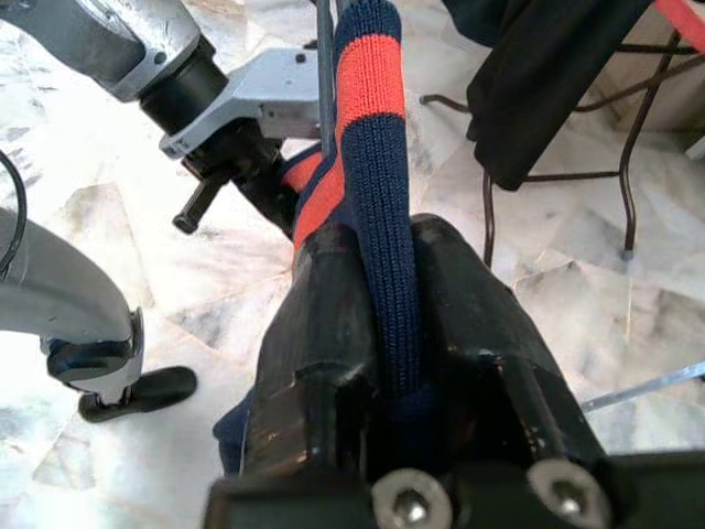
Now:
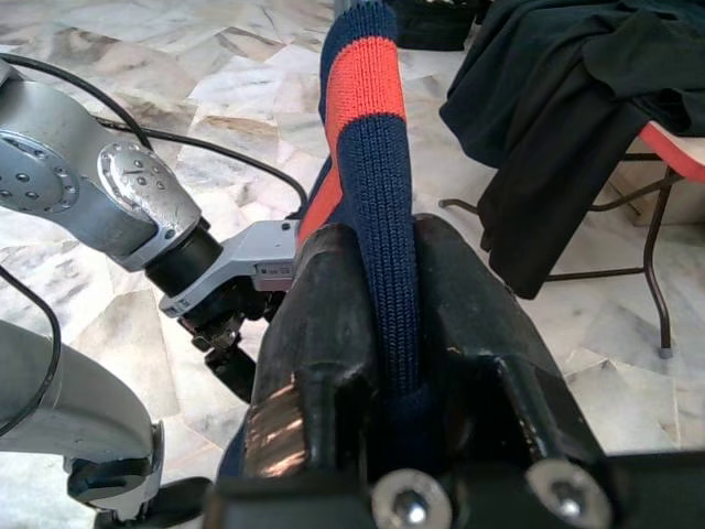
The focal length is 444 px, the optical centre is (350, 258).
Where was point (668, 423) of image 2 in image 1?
[620, 317]
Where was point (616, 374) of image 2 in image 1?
[580, 273]
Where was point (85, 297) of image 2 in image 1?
[41, 188]
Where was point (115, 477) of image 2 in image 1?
[95, 359]
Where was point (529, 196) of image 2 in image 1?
[522, 82]
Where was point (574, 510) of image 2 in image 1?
on the gripper
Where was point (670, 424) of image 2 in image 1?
[622, 318]
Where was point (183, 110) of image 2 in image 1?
out of view
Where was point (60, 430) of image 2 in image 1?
[31, 308]
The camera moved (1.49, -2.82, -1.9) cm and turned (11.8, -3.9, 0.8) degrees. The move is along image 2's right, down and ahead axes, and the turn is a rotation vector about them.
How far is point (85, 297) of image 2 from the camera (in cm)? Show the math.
Match in image 1: (41, 188)
Lens distortion: small
Without the rotation = (41, 188) rotated by (-11.8, 3.9, -0.8) degrees = (86, 285)
Disparity in y = 285 - 297 = -12 px
Pixels from centre = 285 - 258 = 27 px
Depth = (focal length * move down - pixels from centre * move ahead) / disparity = (444 * (-2.82) - 27 * (-1.9)) / (-12) = (-1252.08 - (-51.3)) / (-12) = -1200.78 / (-12) = 100.1 cm
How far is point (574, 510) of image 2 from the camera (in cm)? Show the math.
Match in image 1: it moves with the camera, so can't triangulate
Depth by eye ~ 5.7 cm
